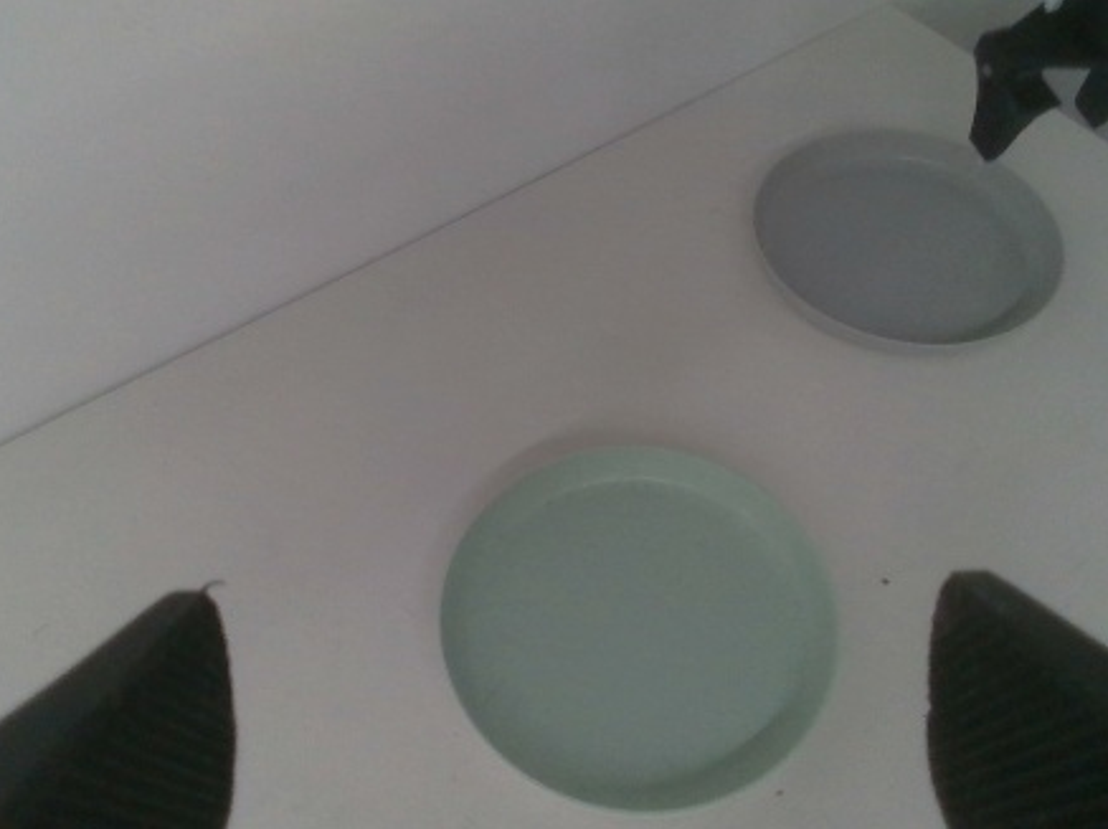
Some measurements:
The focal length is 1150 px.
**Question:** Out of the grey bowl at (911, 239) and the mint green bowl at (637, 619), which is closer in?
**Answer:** the mint green bowl

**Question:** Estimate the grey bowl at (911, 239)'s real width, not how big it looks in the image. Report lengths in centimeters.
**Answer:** 18.9 centimeters

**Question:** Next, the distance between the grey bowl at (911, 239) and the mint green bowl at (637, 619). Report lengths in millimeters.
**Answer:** 325 millimeters

